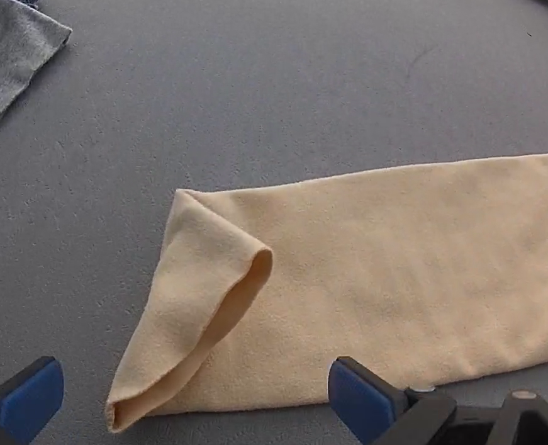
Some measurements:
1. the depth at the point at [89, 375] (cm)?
16.7 cm
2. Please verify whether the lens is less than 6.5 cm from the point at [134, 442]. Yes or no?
No
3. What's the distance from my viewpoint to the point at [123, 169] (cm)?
21.8 cm
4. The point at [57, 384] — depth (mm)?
121 mm
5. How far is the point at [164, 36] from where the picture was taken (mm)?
271 mm
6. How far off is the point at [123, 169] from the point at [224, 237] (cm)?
8.5 cm
